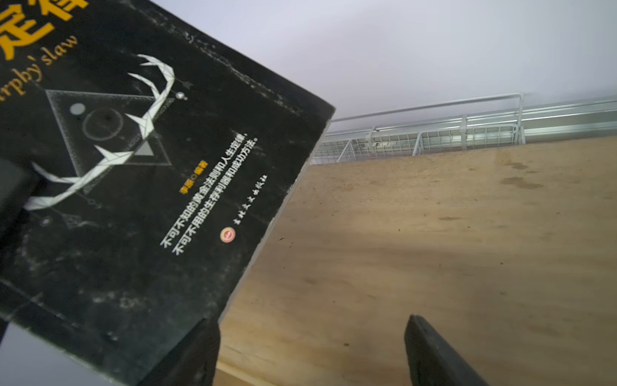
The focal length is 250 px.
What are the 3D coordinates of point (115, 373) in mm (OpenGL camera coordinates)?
(-70, -61, -93)

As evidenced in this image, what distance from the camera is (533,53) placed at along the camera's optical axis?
0.261 metres

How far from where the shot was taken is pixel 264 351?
0.135 meters

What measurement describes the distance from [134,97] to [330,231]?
0.474ft

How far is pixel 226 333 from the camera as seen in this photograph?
15.0cm

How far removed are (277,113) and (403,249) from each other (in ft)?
0.363

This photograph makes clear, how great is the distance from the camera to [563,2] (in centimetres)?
23.0

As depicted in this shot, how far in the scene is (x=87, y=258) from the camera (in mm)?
103

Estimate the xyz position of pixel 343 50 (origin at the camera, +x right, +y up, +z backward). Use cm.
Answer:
(5.1, 19.1, -35.5)

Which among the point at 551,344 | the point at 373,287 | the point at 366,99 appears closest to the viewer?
the point at 551,344

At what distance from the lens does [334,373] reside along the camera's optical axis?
0.118 metres

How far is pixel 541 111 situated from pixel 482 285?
26.6cm

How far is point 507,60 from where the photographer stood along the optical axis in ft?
0.900

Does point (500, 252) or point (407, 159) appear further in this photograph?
point (407, 159)

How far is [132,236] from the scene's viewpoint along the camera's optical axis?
10.8cm

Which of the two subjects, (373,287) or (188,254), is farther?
(373,287)

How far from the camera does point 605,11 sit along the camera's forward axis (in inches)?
8.69

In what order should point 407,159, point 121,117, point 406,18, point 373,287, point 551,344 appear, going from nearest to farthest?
point 551,344 < point 121,117 < point 373,287 < point 407,159 < point 406,18

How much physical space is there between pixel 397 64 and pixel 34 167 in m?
0.359

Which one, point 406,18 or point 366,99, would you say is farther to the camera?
point 366,99

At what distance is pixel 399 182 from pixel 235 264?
0.158 metres

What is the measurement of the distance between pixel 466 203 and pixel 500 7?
0.219 m

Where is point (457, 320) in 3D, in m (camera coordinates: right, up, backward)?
(0.071, -0.056, -0.119)
